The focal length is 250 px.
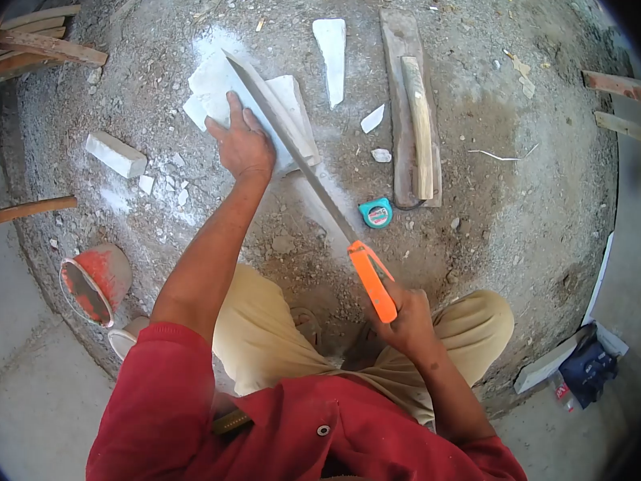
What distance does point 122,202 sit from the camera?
23.40 inches

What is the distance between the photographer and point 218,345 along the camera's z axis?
1.233ft

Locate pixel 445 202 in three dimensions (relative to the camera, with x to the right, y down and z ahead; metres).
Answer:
(0.297, -0.091, 0.533)

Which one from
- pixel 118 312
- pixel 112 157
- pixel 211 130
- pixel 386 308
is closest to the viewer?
pixel 386 308

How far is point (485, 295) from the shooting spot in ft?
1.240

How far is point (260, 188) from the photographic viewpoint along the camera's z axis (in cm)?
36.3

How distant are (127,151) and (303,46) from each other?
523 millimetres

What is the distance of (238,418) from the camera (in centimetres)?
20.8

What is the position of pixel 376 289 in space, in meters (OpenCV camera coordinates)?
(0.073, 0.064, 0.314)

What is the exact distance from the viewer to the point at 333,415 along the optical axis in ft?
0.672

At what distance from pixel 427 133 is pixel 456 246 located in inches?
11.88

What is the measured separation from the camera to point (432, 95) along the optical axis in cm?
43.7

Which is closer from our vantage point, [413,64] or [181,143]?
[413,64]

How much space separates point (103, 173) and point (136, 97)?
11.42 inches

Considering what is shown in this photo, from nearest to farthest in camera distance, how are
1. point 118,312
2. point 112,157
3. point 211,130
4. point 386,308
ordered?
point 386,308 → point 211,130 → point 112,157 → point 118,312

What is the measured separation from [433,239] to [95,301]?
3.717ft

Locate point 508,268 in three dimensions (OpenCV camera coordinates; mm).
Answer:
(565, 80, 581)

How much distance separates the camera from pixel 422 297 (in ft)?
1.014

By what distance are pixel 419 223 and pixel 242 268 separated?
1.353 ft

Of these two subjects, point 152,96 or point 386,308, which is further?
point 152,96

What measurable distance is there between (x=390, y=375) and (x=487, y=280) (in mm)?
425

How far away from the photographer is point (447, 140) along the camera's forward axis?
47.8 centimetres
